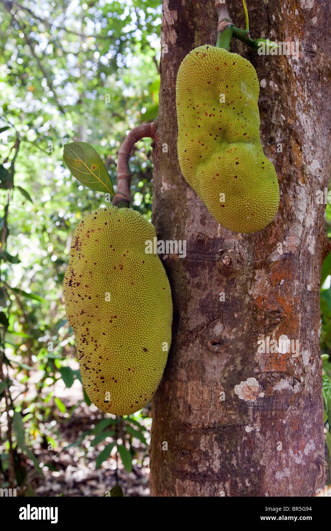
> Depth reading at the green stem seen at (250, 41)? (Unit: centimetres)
Approximately 97.6 cm
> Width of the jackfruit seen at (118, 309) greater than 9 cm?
Yes
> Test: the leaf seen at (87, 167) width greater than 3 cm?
Yes
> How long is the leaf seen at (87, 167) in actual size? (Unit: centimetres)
Approximately 13.7 cm
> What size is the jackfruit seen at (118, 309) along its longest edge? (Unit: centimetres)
Approximately 37.8 cm
